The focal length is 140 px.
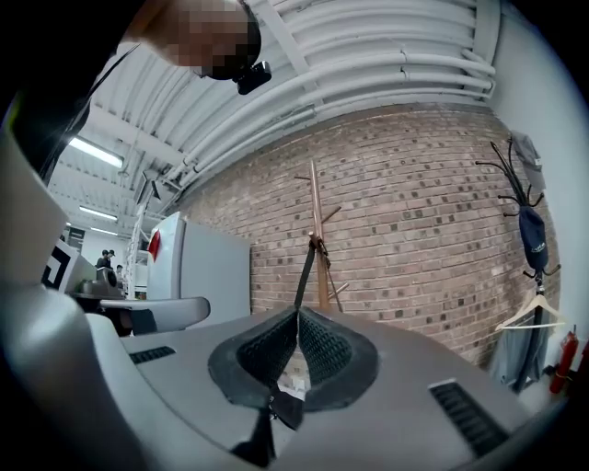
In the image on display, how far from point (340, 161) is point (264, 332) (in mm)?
1071

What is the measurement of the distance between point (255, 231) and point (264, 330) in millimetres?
1077

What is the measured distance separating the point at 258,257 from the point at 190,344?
1025 mm

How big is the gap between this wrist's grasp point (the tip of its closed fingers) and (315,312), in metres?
0.024

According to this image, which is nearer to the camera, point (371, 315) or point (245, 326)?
point (245, 326)

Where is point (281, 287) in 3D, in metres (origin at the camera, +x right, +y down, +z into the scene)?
(-0.099, 0.345, 0.899)

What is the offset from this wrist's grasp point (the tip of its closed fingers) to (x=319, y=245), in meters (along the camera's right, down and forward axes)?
(0.086, -0.023, 0.348)

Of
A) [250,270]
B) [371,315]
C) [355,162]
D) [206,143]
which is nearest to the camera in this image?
[371,315]

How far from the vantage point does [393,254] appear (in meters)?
0.650

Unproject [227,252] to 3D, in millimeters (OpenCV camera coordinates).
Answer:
(-420, 100, 803)

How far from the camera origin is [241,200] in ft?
4.149

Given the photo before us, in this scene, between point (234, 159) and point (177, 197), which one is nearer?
point (234, 159)

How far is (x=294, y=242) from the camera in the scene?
92.0cm

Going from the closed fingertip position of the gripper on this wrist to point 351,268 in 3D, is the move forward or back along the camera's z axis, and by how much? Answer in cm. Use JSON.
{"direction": "forward", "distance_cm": 62.9}

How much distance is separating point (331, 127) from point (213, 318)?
1633mm

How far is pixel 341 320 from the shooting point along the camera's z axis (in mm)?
83

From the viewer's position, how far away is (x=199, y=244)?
62.6 cm

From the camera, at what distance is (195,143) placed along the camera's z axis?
147.2 centimetres

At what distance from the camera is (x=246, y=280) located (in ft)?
3.016

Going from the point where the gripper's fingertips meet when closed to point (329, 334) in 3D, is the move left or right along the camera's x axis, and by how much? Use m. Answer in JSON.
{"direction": "right", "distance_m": 0.026}

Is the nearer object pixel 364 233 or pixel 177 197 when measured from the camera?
pixel 364 233

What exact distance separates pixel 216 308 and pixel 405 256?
1.063 m

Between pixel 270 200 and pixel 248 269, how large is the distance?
56.5 centimetres

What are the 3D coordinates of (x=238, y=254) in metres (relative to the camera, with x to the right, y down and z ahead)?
(-0.382, 0.121, 0.887)

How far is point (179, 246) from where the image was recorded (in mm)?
527

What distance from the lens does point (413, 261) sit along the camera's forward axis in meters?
0.595

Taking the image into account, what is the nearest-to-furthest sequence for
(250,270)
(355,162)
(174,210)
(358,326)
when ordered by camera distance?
1. (358,326)
2. (355,162)
3. (250,270)
4. (174,210)
